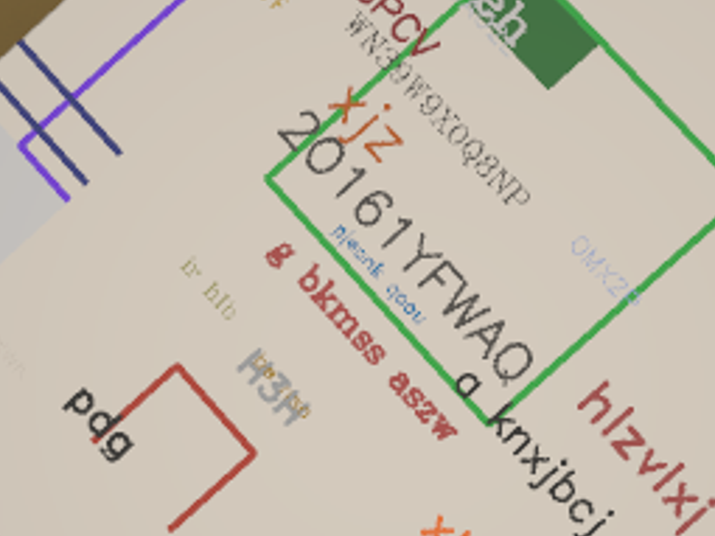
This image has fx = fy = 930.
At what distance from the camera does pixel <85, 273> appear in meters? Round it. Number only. 0.17
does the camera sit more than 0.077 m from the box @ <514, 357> Yes.
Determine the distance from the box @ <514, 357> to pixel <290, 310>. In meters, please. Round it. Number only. 0.04
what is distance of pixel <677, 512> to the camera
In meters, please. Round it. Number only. 0.16
